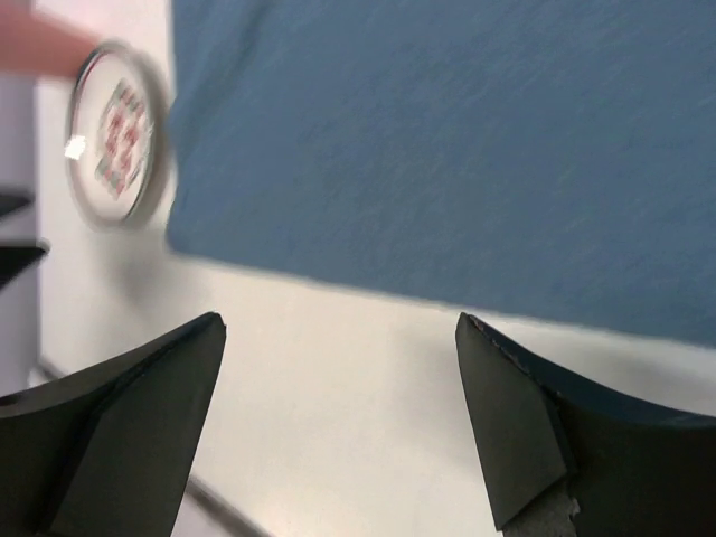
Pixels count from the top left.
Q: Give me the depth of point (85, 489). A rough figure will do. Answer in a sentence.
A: Along the camera's viewing axis, point (85, 489) is 7 cm out.
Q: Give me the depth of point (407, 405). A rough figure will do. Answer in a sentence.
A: Along the camera's viewing axis, point (407, 405) is 30 cm out.
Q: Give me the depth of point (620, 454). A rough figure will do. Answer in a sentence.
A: Along the camera's viewing axis, point (620, 454) is 6 cm out.
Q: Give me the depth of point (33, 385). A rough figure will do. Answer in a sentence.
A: Along the camera's viewing axis, point (33, 385) is 75 cm out.
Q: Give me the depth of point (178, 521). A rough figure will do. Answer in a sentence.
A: Along the camera's viewing axis, point (178, 521) is 49 cm out.
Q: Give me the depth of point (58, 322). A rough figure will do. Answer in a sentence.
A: Along the camera's viewing axis, point (58, 322) is 68 cm out.
